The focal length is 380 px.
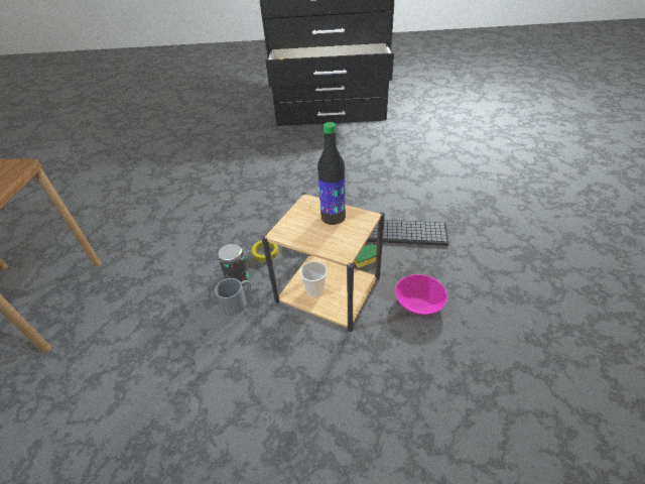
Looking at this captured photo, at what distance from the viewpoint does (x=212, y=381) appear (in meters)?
1.10

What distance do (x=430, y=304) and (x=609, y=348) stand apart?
51.8 cm

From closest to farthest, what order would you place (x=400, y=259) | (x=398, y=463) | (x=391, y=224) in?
(x=398, y=463) → (x=400, y=259) → (x=391, y=224)

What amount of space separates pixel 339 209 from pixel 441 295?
47.0 cm

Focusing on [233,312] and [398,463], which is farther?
[233,312]

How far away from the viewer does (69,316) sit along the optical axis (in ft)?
4.30

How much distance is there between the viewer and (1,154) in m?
2.22

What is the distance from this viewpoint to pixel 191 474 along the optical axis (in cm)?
92.8

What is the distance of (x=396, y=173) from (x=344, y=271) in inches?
28.00

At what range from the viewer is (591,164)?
72.20 inches

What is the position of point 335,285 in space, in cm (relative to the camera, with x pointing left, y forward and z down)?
(-4.4, 133.6, 15.5)

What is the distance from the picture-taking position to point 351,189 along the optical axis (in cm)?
178.6

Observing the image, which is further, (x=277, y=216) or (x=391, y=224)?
(x=277, y=216)

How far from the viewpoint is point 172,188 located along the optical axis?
186.9 centimetres

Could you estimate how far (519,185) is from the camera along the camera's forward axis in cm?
174.2

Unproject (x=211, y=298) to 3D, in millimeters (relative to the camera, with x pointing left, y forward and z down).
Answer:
(392, 1335, 201)

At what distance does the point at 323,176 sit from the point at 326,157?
0.180 ft

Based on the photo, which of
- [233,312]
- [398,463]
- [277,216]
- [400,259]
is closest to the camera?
[398,463]

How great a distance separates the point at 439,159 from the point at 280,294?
1.14m

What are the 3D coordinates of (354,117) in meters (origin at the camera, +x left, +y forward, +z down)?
(-0.190, 2.271, -0.746)

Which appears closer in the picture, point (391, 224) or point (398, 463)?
point (398, 463)

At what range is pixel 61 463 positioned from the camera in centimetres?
96.1

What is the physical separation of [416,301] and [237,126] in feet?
5.38
